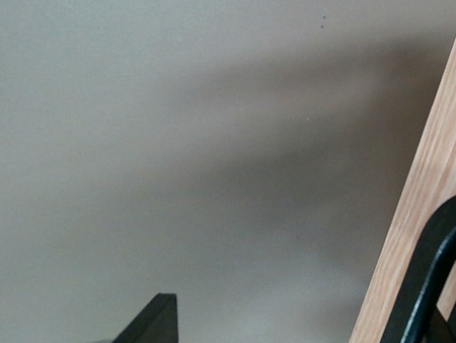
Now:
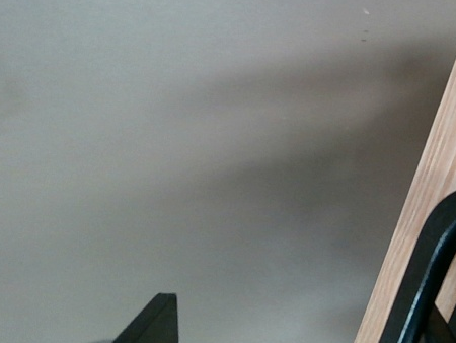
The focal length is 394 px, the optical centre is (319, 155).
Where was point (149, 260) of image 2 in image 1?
[107, 259]
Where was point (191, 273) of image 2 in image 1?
[152, 271]
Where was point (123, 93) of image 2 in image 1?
[68, 85]
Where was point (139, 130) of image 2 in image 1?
[88, 123]
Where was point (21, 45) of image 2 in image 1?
out of view
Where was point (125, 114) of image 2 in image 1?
[72, 106]
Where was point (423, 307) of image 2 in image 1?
on the gripper
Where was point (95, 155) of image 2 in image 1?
[42, 151]
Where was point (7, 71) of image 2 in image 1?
out of view
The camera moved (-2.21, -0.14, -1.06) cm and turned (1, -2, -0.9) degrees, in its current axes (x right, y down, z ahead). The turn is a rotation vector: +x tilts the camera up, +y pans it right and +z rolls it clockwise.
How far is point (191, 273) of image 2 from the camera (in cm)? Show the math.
In image 1: (152, 271)
Lens distortion: small
Without the rotation = (152, 271) rotated by (-1, 2, 0.9) degrees = (165, 274)
Shift in x = 165 - 191 = -26 px
Pixels from centre = 165 - 319 = -154 px
Depth = (focal length * move right - pixels from centre * move ahead) / shift = (394 * (-2.21) - (-154) * (-1.06)) / (-26) = (-870.74 - 163.24) / (-26) = -1033.98 / (-26) = 39.8 cm
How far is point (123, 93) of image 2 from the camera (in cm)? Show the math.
In image 1: (68, 85)
Lens distortion: small
Without the rotation = (68, 85) rotated by (-1, 2, 0.9) degrees = (89, 90)
Shift in x = 89 - 123 = -34 px
Pixels from centre = 89 - 319 = -230 px
Depth = (focal length * move right - pixels from centre * move ahead) / shift = (394 * (-2.21) - (-230) * (-1.06)) / (-34) = (-870.74 - 243.8) / (-34) = -1114.54 / (-34) = 32.8 cm
